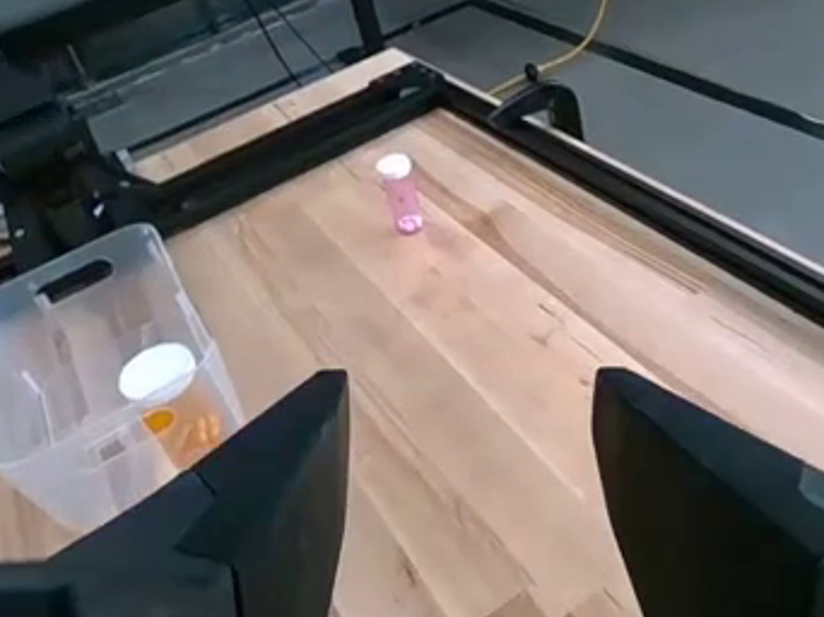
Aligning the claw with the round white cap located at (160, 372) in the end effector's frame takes 0.157 metres left and 0.165 metres down.
